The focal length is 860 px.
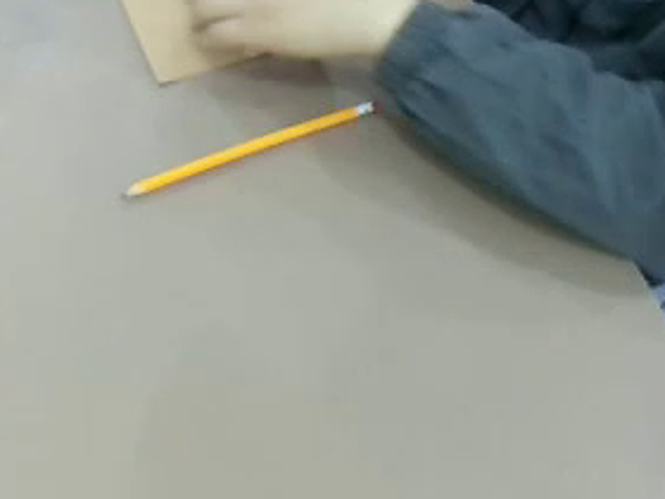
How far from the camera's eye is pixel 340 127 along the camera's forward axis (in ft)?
1.94

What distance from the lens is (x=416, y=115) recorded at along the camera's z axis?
538mm

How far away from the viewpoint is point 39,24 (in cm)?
61.7

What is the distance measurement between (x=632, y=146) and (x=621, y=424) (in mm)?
172

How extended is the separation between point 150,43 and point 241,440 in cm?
30.0

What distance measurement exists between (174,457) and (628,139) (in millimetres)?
327

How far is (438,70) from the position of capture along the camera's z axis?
0.52m

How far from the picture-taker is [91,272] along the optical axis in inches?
20.60

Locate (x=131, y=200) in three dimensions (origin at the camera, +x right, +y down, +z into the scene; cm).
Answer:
(-13.0, -3.3, 54.9)

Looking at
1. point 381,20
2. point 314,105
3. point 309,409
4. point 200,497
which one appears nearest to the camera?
point 200,497

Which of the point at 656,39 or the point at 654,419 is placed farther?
the point at 656,39

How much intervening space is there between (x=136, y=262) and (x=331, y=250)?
122mm

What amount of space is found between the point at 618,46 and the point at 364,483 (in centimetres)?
37.1

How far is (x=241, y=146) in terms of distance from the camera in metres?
0.57

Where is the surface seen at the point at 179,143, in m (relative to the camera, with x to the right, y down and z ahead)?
(-0.103, -0.072, 0.572)

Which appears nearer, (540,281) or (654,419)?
(654,419)

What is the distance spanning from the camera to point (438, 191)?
0.57 meters

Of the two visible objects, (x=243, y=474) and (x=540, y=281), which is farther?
(x=540, y=281)

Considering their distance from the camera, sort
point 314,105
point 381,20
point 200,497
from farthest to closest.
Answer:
point 314,105
point 381,20
point 200,497

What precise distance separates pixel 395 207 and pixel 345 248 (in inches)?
1.78

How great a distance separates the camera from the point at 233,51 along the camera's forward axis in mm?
615

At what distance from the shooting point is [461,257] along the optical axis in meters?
0.55

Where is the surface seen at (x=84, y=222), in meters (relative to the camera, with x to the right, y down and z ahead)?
(-0.159, -0.020, 0.540)
